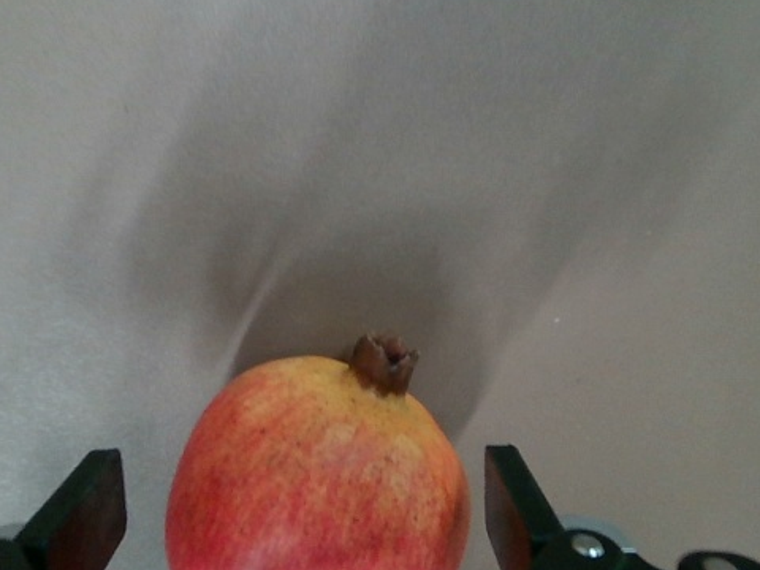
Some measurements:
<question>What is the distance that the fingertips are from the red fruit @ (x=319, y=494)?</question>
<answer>The red fruit @ (x=319, y=494) is 2.9 centimeters away.</answer>
